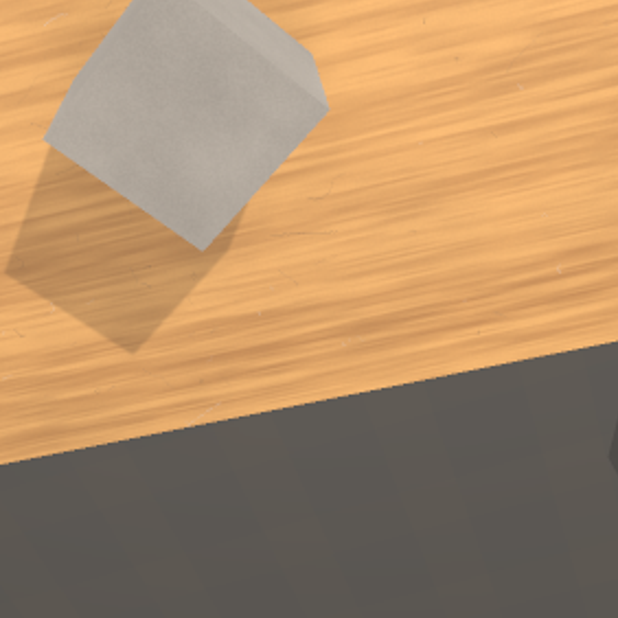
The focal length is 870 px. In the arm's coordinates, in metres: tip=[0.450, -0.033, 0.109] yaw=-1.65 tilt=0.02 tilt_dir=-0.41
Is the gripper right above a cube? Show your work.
Cube: at (189, 101)
Going straight down, the gripper lands at: (194, 86)
Error right in the image ≈ -0.001 m
Error up in the image ≈ -0.004 m
Image right, in the arm's axes = (cos(yaw), sin(yaw)) = (cos(-1.65), sin(-1.65)) = (-0.079, -0.997)
Image up, in the arm's axes = (-sin(yaw), cos(yaw)) = (0.997, -0.079)
Move = error right × image right + error up × image up = -0.001 × (-0.079, -0.997) + (-0.004) × (0.997, -0.079) = (-0.004, 0.001) m
Goal = tip + move = (0.450, -0.033) + (-0.004, 0.001) = (0.446, -0.032) m
Length of the move = √((-0.004)² + 0.001²) = 0.004 m
Lined up (within 0.02 m)? 0.004 < 0.02, so yes
